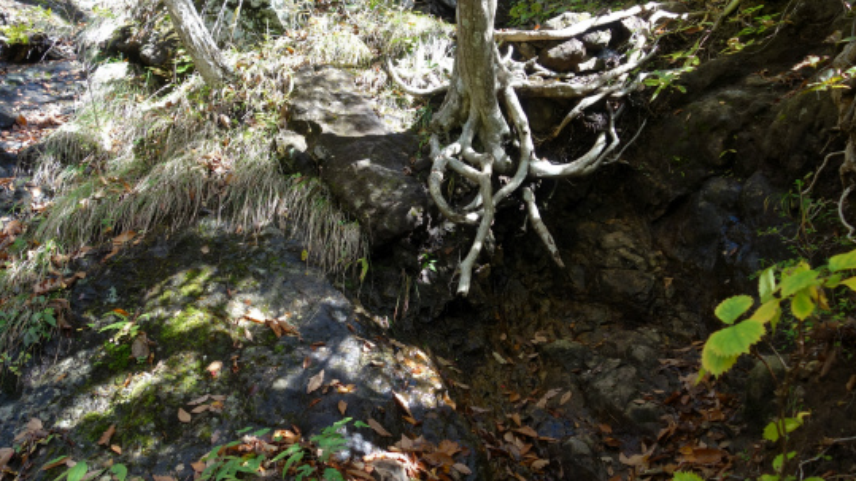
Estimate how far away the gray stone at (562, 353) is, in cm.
399.4
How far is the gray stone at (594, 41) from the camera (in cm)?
473.8
